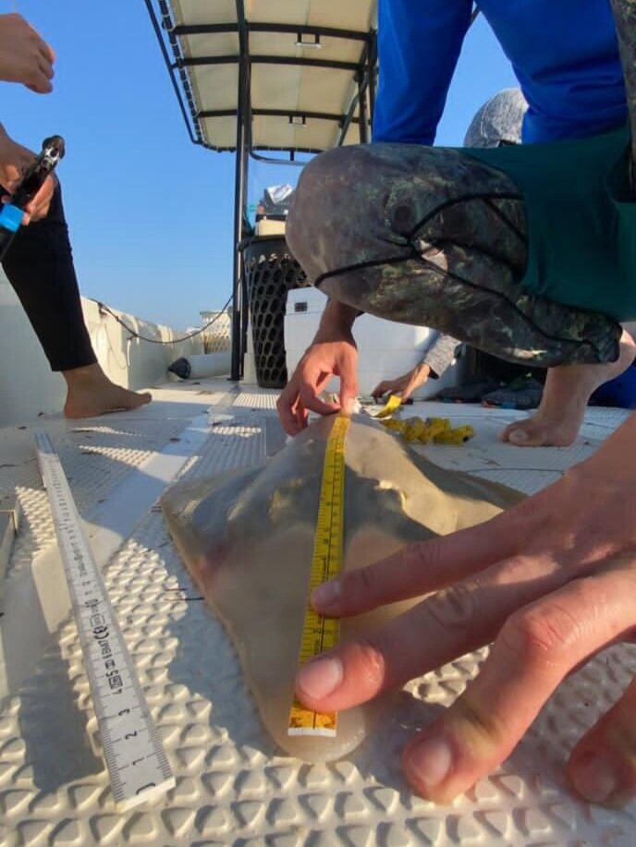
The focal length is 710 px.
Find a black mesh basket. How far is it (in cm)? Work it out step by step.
Position in the image: (269, 302)
Endpoints: (269, 235), (271, 387)
Size in the image = sqrt((271 - 269)**2 + (387 - 235)**2) = 152 px
Physical size ~ 39.3 cm
Distance from the camera = focal length * physical size / size in the image = 710 * 39.3 / 152 = 183.6 cm
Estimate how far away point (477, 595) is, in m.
0.403
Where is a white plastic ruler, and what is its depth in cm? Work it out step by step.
Position in the image: (104, 654)
Endpoints: (41, 432), (146, 798)
Size in the image = sqrt((146 - 41)**2 + (798 - 432)**2) = 381 px
Physical size ~ 22.3 cm
Distance from the camera = focal length * physical size / size in the image = 710 * 22.3 / 381 = 41.6 cm
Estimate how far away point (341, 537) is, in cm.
48.9
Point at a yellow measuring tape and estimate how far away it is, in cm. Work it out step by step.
Position in the image: (324, 571)
Endpoints: (307, 734), (343, 416)
Size in the image = sqrt((343 - 307)**2 + (734 - 416)**2) = 320 px
Physical size ~ 21.6 cm
Distance from the camera = focal length * physical size / size in the image = 710 * 21.6 / 320 = 47.9 cm
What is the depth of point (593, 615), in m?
0.376
